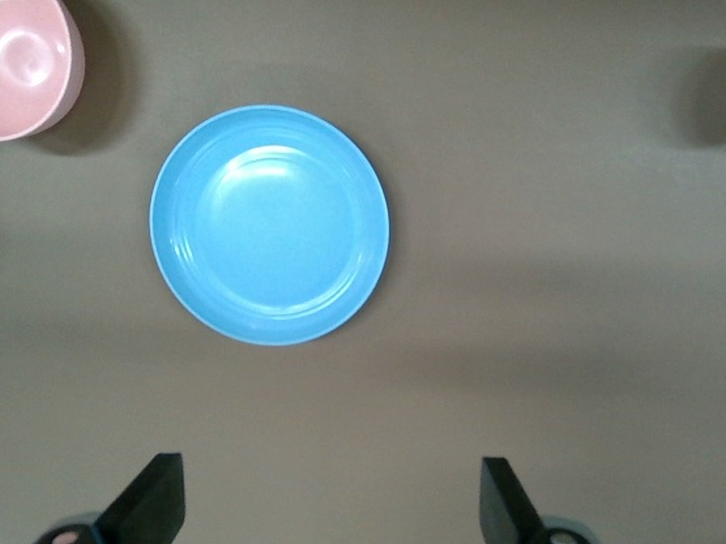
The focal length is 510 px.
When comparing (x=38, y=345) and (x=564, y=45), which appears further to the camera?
(x=38, y=345)

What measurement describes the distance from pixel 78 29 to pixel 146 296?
0.23 meters

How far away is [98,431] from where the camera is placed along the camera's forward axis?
483 millimetres

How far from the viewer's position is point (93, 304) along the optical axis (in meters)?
0.46

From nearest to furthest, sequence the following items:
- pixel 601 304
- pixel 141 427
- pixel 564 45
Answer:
pixel 564 45
pixel 601 304
pixel 141 427

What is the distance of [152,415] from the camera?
478 millimetres

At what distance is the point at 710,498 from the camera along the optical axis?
47.6 cm

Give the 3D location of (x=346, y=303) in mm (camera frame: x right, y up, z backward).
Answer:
(-14, -27, -437)

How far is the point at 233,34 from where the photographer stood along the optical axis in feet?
1.36

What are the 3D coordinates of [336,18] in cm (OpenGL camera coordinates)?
(-2.1, 20.4, -41.0)

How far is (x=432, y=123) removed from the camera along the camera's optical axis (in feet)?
1.39

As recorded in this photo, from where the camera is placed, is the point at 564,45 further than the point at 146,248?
No

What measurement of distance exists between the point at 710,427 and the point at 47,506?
651 mm

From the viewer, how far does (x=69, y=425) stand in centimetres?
48.3

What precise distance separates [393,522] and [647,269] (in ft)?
1.11

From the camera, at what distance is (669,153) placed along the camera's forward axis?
0.42 meters

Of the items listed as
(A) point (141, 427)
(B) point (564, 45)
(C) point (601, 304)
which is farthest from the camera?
(A) point (141, 427)

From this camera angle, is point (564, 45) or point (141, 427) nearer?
point (564, 45)

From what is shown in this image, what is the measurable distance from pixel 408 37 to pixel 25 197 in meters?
0.36

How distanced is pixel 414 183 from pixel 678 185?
0.22 meters

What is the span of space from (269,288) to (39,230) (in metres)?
0.21

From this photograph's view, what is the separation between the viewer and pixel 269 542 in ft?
1.64

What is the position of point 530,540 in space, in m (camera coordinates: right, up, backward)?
(0.037, -0.059, -0.107)
